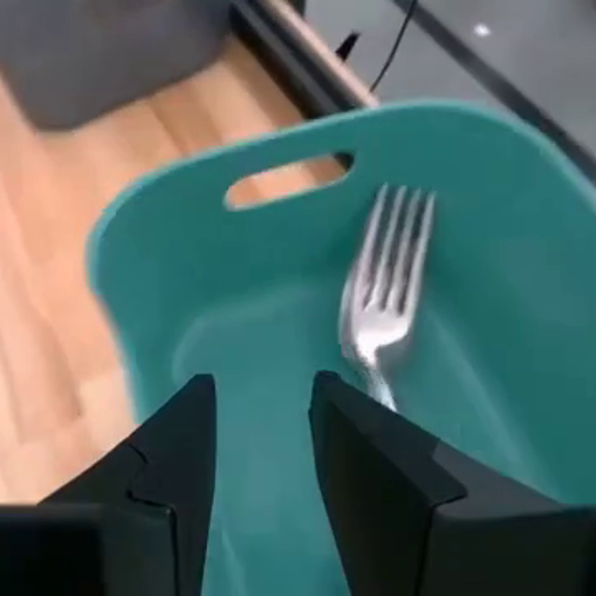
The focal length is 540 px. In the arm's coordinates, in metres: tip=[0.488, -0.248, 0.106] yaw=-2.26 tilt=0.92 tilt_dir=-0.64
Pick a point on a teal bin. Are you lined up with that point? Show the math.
Teal bin: pixel (570, 378)
Going straight down, the gripper lands at: (265, 494)
Error right in the image: about 0.101 m
Error up in the image: about 0.029 m
Image right, in the arm's axes = (cos(yaw), sin(yaw)) = (cos(-2.26), sin(-2.26)) = (-0.636, -0.772)
Image up, in the arm's axes = (-sin(yaw), cos(yaw)) = (0.772, -0.636)
Move = error right * image right + error up * image up = 0.101 * (-0.636, -0.772) + 0.029 * (0.772, -0.636) = (-0.042, -0.096) m
New position = tip + move = (0.488, -0.248) + (-0.042, -0.096) = (0.446, -0.344) m
Distance to move = sqrt((-0.042)^2 + (-0.096)^2) = 0.105 m
Lined up (within 0.02 m)? 0.105 >= 0.02, so no
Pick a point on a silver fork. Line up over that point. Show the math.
Silver fork: pixel (381, 288)
Going straight down, the gripper lands at: (265, 494)
Error right in the image: about 0.045 m
Error up in the image: about 0.065 m
Image right, in the arm's axes = (cos(yaw), sin(yaw)) = (cos(-2.26), sin(-2.26)) = (-0.636, -0.772)
Image up, in the arm's axes = (-sin(yaw), cos(yaw)) = (0.772, -0.636)
Move = error right * image right + error up * image up = 0.045 * (-0.636, -0.772) + 0.065 * (0.772, -0.636) = (0.022, -0.076) m
New position = tip + move = (0.488, -0.248) + (0.022, -0.076) = (0.510, -0.324) m
Distance to move = sqrt(0.022^2 + (-0.076)^2) = 0.079 m
Lined up already (within 0.02 m)? 0.079 >= 0.02, so no
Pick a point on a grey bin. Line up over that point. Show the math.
Grey bin: pixel (83, 52)
Going straight down, the gripper lands at: (265, 494)
Error right in the image: about -0.091 m
Error up in the image: about 0.233 m
Image right, in the arm's axes = (cos(yaw), sin(yaw)) = (cos(-2.26), sin(-2.26)) = (-0.636, -0.772)
Image up, in the arm's axes = (-sin(yaw), cos(yaw)) = (0.772, -0.636)
Move = error right * image right + error up * image up = -0.091 * (-0.636, -0.772) + 0.233 * (0.772, -0.636) = (0.238, -0.078) m
New position = tip + move = (0.488, -0.248) + (0.238, -0.078) = (0.726, -0.326) m
Distance to move = sqrt(0.238^2 + (-0.078)^2) = 0.250 m
Lined up already (within 0.02 m)? 0.250 >= 0.02, so no
